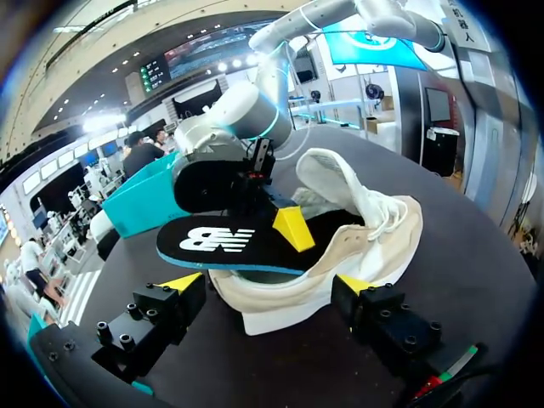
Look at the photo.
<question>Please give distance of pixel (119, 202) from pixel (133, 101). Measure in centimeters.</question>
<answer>Roughly 730.5 cm.</answer>
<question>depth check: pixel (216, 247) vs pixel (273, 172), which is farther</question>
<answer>Pixel (273, 172).</answer>
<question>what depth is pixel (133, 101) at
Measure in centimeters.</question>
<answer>Roughly 435.2 cm.</answer>
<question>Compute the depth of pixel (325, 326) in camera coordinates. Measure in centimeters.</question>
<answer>Roughly 15.9 cm.</answer>
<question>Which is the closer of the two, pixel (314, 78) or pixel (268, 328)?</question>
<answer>Pixel (268, 328).</answer>
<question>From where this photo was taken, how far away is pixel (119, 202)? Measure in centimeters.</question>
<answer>Roughly 37.9 cm.</answer>
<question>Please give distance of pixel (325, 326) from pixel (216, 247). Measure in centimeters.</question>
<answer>Roughly 14.6 cm.</answer>
